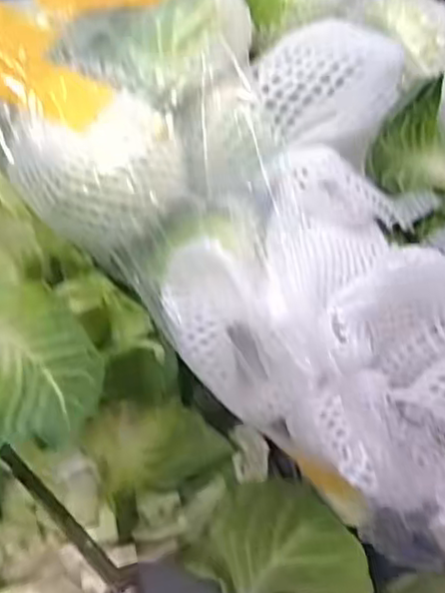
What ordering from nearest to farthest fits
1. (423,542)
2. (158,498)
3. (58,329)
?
(423,542) → (58,329) → (158,498)

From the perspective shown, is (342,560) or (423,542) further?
(342,560)

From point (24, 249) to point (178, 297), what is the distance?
0.23m

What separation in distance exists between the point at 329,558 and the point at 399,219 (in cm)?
33.3

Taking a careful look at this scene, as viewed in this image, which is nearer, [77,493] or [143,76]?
[143,76]

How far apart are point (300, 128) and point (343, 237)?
0.379ft

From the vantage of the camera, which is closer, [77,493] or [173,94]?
[173,94]

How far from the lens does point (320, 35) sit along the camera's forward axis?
0.57 metres

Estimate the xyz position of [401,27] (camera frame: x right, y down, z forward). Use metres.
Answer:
(0.202, -0.304, 0.659)

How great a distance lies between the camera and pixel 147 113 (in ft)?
1.78

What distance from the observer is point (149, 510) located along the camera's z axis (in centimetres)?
67.9

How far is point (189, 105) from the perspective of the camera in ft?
1.90

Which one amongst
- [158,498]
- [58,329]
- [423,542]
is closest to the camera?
[423,542]

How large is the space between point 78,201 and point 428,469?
386 millimetres

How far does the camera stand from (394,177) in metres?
0.65

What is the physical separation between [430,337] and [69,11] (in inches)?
18.48

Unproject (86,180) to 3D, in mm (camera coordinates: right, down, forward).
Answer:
(-118, -104, 543)

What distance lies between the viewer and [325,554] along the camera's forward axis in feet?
2.17

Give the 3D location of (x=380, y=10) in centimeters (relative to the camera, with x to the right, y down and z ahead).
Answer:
(17.9, -32.5, 66.0)

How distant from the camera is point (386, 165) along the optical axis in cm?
64.4

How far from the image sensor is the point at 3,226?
688mm

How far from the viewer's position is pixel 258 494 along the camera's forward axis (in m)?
0.65

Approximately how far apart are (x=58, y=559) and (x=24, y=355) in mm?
179
